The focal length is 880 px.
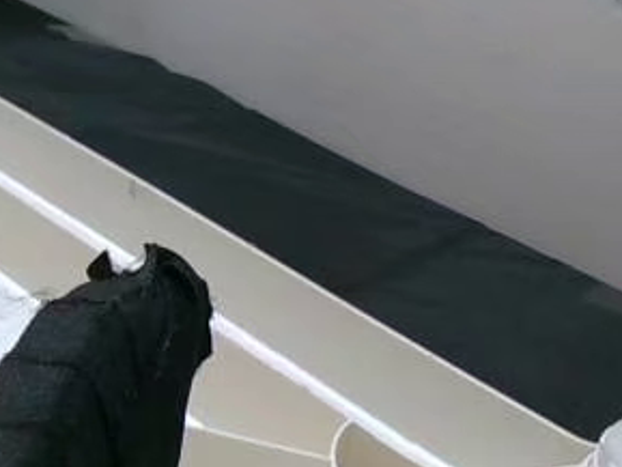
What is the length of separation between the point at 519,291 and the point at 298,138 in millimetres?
217

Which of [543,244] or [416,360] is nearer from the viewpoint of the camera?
[416,360]

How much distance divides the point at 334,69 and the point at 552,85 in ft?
0.529

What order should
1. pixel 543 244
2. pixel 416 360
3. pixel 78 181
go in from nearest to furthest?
pixel 416 360, pixel 78 181, pixel 543 244

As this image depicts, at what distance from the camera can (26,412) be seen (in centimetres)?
7.0

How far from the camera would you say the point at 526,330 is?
0.436 metres

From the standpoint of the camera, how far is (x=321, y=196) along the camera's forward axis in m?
0.529

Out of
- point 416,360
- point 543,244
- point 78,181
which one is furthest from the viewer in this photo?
point 543,244

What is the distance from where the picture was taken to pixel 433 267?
47.5 centimetres

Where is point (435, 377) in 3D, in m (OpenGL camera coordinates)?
(0.043, -0.049, -0.298)

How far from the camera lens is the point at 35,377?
0.242ft

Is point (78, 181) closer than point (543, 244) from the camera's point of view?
Yes

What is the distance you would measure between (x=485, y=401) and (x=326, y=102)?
371 millimetres

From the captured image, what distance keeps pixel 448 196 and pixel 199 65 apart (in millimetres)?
237

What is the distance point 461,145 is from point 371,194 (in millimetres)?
72

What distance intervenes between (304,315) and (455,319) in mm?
121

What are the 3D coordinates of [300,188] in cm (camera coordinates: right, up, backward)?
(-0.5, 2.8, -53.4)

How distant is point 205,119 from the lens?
24.08 inches

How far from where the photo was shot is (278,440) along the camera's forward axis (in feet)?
0.978

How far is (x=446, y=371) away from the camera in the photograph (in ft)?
0.971

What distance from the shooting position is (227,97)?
669mm

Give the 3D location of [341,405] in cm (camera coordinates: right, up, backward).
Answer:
(1.1, -5.9, -30.4)
